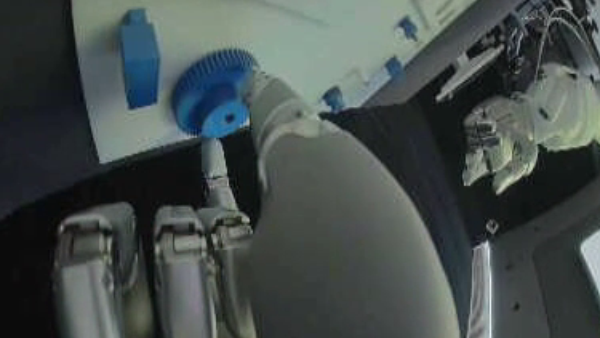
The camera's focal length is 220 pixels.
how far away is the blue block at (138, 60) from the camera in this shot
A rough figure will do. Spell it out.

two inches

